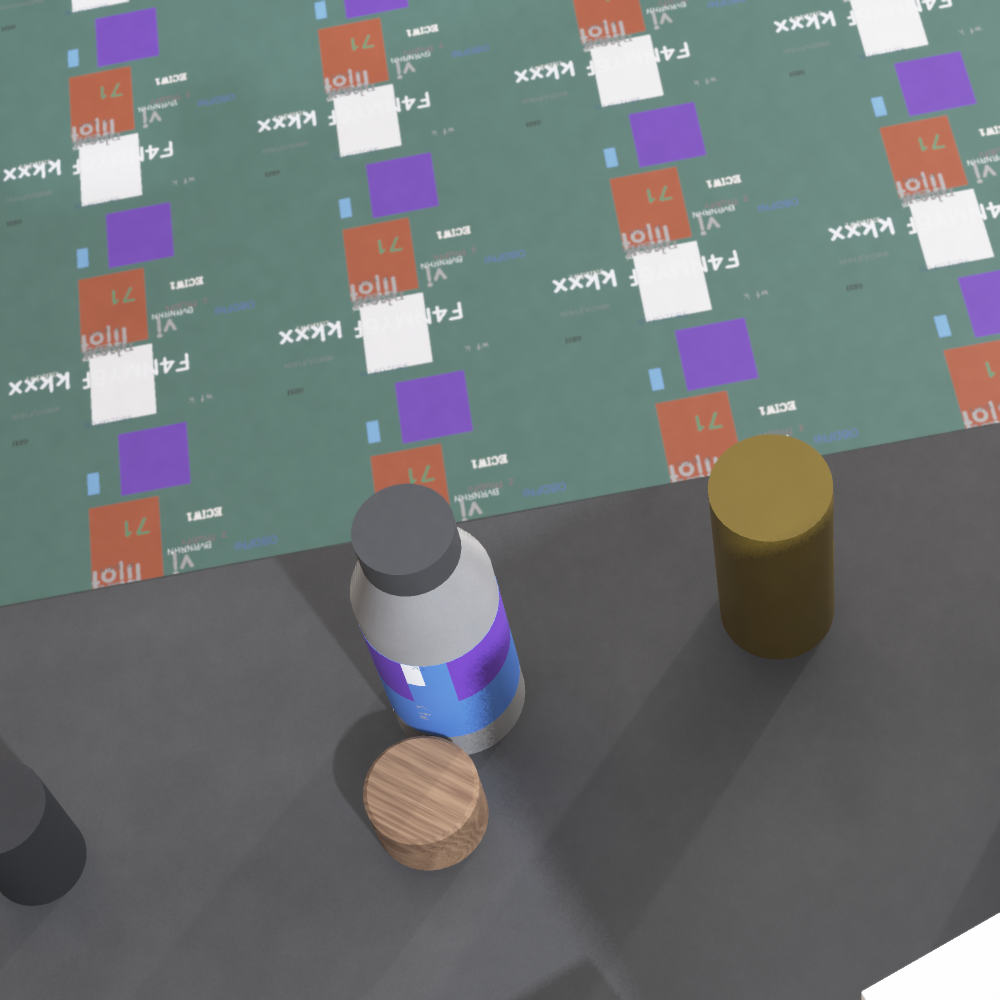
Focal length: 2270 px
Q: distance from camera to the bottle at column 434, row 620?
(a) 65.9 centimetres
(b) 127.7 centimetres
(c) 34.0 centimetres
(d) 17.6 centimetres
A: (a)
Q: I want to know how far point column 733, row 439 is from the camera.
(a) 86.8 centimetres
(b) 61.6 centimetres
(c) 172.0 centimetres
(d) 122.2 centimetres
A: (c)
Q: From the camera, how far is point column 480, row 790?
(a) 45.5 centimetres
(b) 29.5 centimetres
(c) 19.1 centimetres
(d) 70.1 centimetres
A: (d)
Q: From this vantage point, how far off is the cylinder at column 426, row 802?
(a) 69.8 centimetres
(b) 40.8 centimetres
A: (a)
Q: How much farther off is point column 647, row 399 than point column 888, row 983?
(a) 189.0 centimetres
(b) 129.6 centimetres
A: (b)
